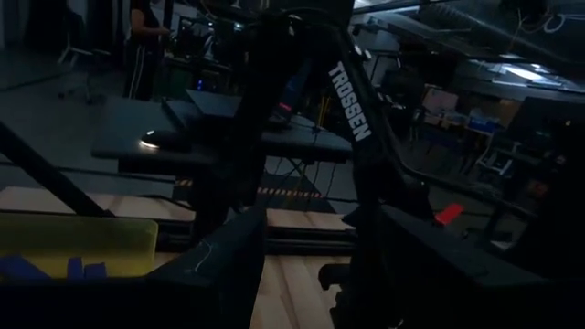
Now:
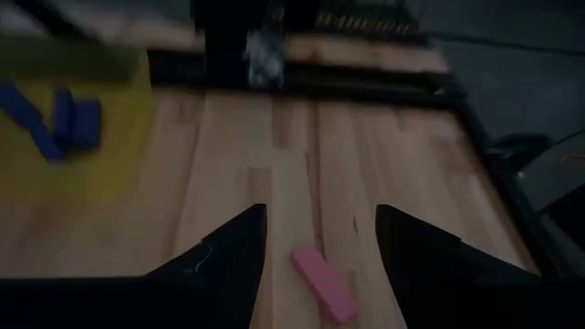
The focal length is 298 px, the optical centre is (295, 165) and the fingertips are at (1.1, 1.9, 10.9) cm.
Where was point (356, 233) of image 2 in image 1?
out of view
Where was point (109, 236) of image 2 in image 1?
out of view
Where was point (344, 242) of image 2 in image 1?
out of view
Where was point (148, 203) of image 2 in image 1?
out of view
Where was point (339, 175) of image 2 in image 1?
[310, 312]
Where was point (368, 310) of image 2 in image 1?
out of view
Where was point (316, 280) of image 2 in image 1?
out of view
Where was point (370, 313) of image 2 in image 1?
out of view
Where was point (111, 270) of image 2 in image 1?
out of view
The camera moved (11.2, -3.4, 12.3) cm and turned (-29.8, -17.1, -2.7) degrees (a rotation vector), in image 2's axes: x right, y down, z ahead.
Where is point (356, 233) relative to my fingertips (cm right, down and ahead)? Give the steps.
Same point in image 1: out of view, so can't triangulate
Estimated depth ≈ 32.5 cm
Right of the camera = (x - centre x) * depth / focal length = (356 - 295) * 32.5 / 298 = 6.7 cm
Down from the camera = (y - centre y) * depth / focal length = (233 - 165) * 32.5 / 298 = 7.4 cm
Offset = (right, down, depth) - fingertips = (6.7, 7.4, 32.5) - (1.1, 1.9, 10.9) = (5.6, 5.5, 21.6) cm
If I closed now, would that point be between the fingertips? no
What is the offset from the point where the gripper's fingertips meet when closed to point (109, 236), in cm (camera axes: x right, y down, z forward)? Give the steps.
Same point in image 1: out of view, so can't triangulate
Estimated depth ≈ 28.9 cm
Right of the camera ≈ -18.2 cm
Down from the camera ≈ 6.9 cm
Offset = (right, down, depth) - fingertips = (-18.2, 6.9, 28.9) - (1.1, 1.9, 10.9) = (-19.3, 5.0, 18.0) cm
If I closed now, would that point be between the fingertips? no
